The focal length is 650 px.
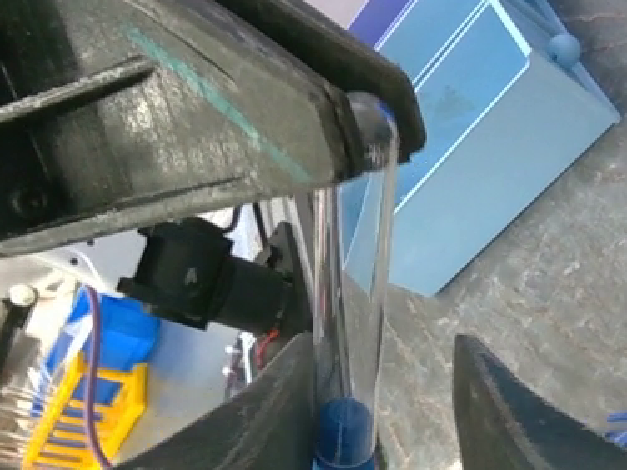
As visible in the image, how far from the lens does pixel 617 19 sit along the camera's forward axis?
0.37m

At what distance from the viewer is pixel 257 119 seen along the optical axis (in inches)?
3.65

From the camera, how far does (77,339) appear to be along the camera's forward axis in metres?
1.04

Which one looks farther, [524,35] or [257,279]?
[257,279]

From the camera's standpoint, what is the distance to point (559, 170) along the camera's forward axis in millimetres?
360

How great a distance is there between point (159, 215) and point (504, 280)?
30.0 centimetres

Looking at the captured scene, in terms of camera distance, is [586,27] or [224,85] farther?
[586,27]

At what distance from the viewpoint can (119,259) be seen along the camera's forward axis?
51.4 centimetres

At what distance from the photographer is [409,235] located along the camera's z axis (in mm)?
383

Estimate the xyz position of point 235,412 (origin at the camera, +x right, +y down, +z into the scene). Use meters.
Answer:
(-0.011, 0.026, 0.098)

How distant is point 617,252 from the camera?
0.31 metres

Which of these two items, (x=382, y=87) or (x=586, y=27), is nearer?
(x=382, y=87)

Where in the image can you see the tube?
[351,290]

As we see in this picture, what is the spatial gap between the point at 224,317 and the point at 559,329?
0.32 metres

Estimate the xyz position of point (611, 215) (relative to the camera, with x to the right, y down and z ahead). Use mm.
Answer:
(154, -10, 323)

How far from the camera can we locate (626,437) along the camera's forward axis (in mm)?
270

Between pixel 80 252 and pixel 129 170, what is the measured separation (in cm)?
40.6

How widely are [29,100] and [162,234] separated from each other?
1.360ft
